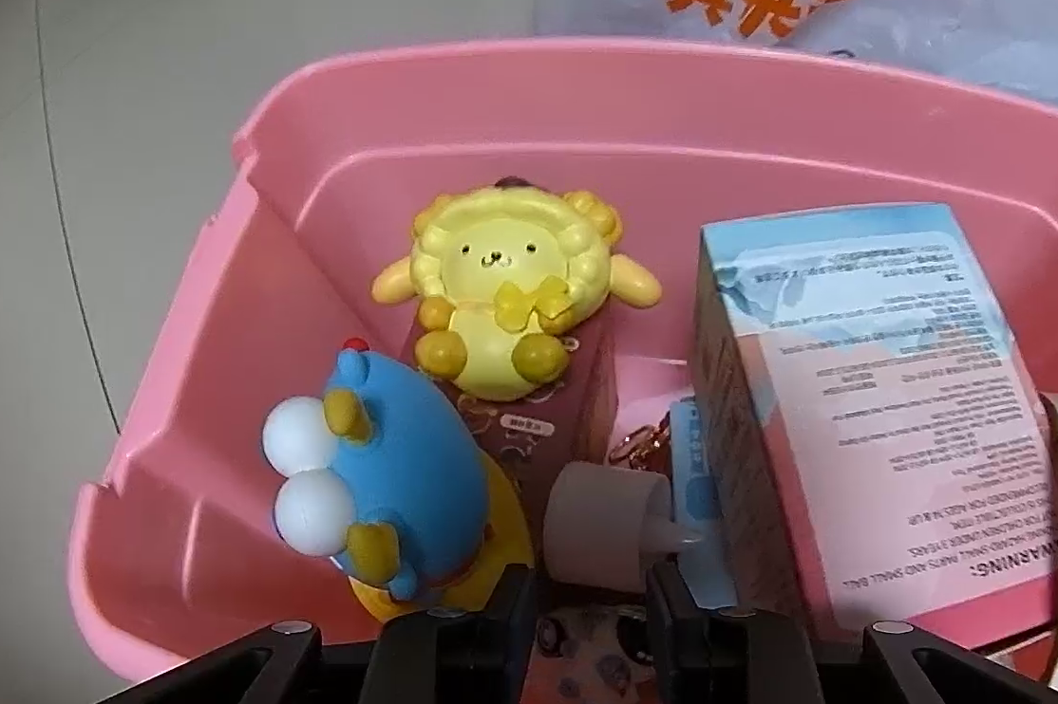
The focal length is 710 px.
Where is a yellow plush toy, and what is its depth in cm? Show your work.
Position in the image: (507, 266)
Edge pixels: (418, 340), (614, 210)
Span in the image = √((614 − 418)² + (340 − 210)²) = 235 px
Real span ≈ 6.9 cm
Depth = focal length × real span ÷ span in the image = 710 × 6.9 ÷ 235 = 20.8 cm
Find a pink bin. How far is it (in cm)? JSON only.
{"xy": [686, 138], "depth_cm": 20.5}
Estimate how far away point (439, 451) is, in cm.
14.4
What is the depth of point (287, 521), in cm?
13.0
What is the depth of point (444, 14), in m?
0.456
